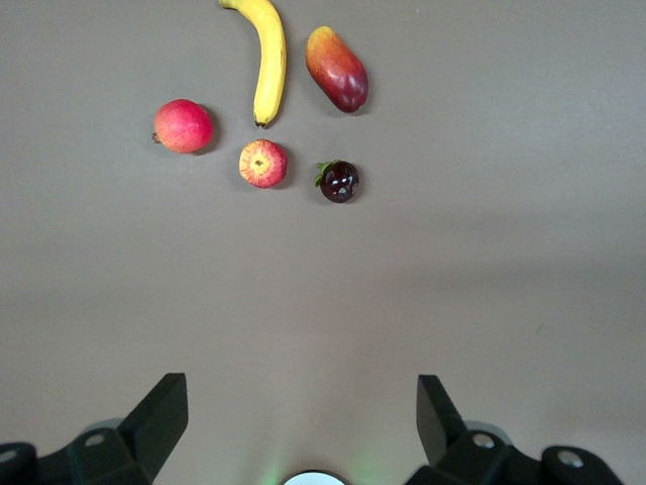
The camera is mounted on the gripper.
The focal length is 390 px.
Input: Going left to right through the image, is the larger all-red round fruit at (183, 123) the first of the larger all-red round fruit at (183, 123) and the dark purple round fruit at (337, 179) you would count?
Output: yes
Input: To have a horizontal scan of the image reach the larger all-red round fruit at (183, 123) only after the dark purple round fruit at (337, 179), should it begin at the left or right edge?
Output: right
